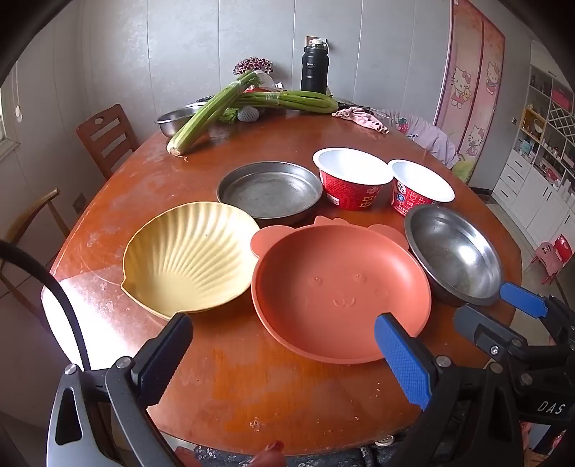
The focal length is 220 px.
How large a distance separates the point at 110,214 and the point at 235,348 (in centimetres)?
31.1

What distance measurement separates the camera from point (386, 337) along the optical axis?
3.72 inches

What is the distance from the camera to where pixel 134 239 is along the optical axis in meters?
0.205

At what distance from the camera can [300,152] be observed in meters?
0.409

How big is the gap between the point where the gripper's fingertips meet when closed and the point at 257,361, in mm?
60

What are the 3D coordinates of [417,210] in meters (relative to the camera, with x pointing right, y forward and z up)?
(0.153, 0.219, 0.047)

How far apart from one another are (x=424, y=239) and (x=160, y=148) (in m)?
0.595

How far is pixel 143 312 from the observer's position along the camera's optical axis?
6.96 inches

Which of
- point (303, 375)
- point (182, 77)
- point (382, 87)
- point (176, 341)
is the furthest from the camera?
point (382, 87)

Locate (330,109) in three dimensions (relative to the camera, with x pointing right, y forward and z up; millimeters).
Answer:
(155, 637, 491)

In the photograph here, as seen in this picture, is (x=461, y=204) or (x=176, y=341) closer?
(x=176, y=341)

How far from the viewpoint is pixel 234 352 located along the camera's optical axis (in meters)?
0.159

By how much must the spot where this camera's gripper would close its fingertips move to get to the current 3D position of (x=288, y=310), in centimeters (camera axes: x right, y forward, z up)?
(0.3, 4.6, -1.4)

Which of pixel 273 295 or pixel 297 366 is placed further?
pixel 273 295

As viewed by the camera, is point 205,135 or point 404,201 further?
point 205,135

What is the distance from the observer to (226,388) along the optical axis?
0.139 metres

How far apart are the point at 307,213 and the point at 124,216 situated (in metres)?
0.276

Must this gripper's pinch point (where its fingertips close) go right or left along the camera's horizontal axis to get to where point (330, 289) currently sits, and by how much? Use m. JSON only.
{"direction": "right", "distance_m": 0.040}

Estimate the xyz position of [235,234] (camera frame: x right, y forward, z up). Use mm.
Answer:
(-52, 226, 17)

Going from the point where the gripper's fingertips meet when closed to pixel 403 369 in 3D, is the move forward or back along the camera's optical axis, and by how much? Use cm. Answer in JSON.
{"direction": "back", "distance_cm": 5.7}

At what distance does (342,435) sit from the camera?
11.3cm

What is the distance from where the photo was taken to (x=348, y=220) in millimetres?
268

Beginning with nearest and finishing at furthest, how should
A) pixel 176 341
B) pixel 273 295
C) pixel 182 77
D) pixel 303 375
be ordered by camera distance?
pixel 176 341 < pixel 303 375 < pixel 273 295 < pixel 182 77

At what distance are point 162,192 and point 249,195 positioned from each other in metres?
0.156

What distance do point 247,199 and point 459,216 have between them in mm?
292

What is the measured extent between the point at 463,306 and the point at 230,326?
0.571 ft

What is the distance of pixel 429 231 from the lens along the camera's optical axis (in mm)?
235
